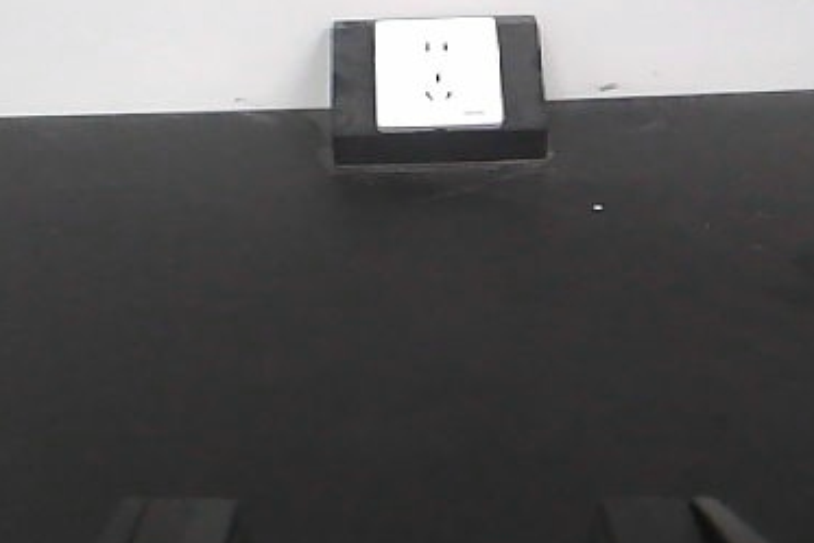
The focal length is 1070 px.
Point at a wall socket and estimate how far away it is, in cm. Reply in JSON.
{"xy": [435, 64], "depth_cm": 73.8}
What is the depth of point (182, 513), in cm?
11.1
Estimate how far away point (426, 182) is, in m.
0.716
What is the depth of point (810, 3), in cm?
77.2
